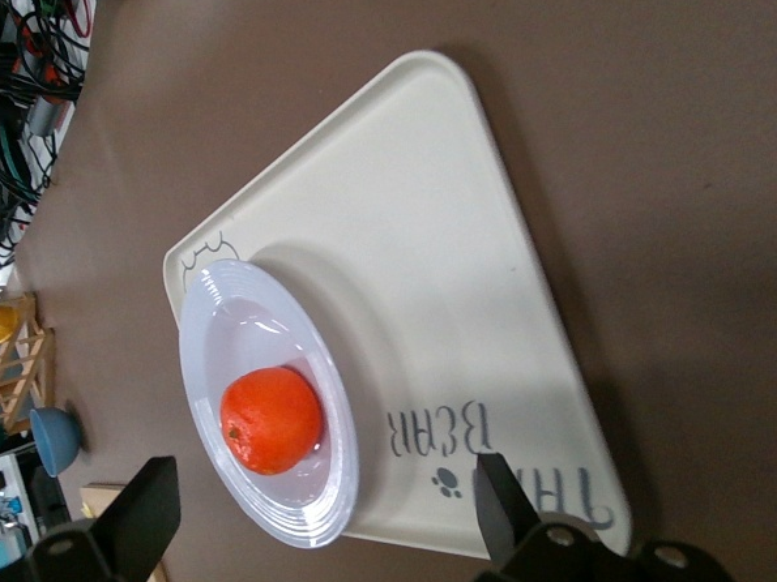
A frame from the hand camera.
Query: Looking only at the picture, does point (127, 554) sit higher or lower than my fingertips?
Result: Lower
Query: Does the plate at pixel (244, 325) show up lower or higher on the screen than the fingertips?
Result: Higher
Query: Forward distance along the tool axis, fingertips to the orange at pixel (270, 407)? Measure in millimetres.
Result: About 177 mm
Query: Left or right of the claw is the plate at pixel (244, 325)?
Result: Left
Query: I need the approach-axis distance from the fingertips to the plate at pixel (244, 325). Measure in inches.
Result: About 9.9 in
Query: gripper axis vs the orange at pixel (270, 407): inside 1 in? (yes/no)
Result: No
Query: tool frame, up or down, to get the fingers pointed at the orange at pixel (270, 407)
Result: Down
